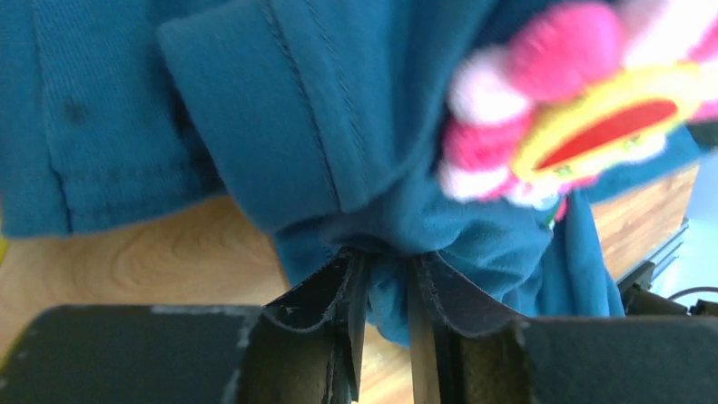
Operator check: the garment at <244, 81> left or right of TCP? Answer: Left
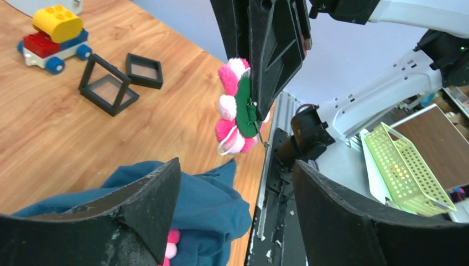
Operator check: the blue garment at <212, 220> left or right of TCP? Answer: Left
